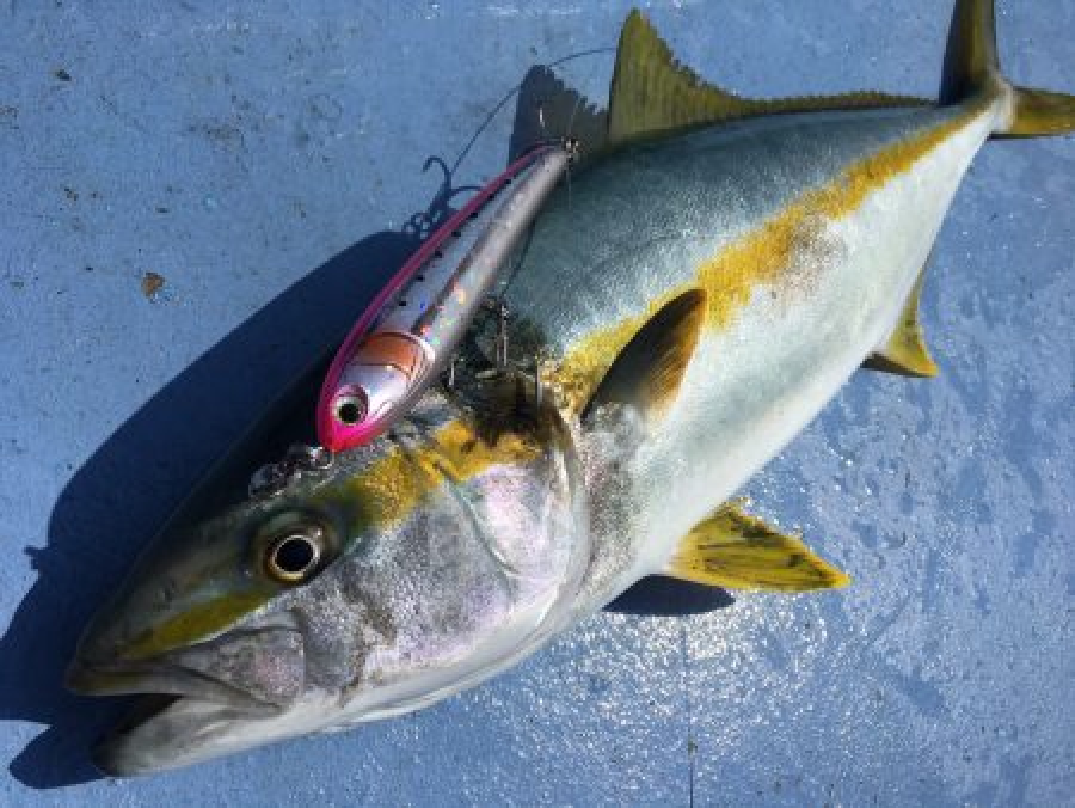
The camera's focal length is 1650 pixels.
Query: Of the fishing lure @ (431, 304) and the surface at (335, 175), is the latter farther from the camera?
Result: Yes.
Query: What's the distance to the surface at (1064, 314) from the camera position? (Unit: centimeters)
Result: About 95.3 centimeters.
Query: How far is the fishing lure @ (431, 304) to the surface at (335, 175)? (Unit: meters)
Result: Looks like 0.185 meters.
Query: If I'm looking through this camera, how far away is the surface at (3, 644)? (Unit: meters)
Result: 0.728 meters from the camera.
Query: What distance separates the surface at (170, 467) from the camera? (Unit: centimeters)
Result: 76.0 centimeters, roughly.
